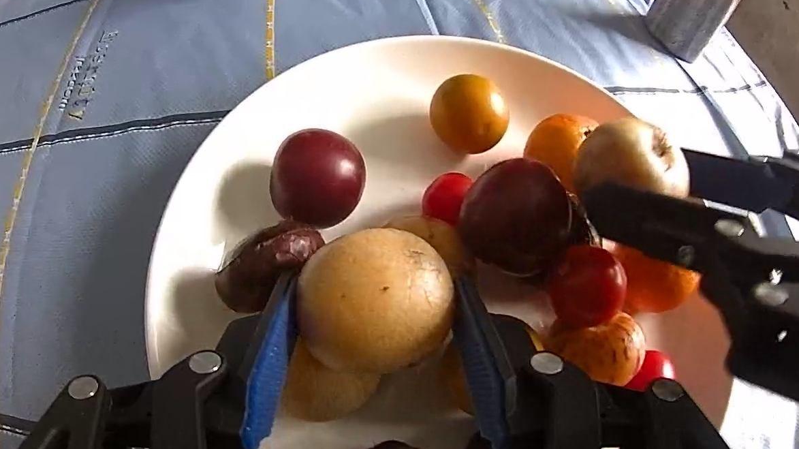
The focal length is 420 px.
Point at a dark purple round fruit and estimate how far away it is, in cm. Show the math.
Position in the image: (318, 172)
Edge pixels: (272, 163), (362, 191)
Apparent size = √((362 - 272)² + (191 - 163)²) = 94 px
True size ≈ 3.6 cm
Depth = focal length × true size / apparent size = 420 × 3.6 / 94 = 16.1 cm
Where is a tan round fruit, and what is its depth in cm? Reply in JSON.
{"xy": [374, 292], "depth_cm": 9.9}
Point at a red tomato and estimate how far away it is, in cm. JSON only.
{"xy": [586, 286], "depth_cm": 12.2}
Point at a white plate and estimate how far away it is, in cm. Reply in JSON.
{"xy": [371, 93], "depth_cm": 20.3}
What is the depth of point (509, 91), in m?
0.214
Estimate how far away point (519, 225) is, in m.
0.129
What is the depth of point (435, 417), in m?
0.137
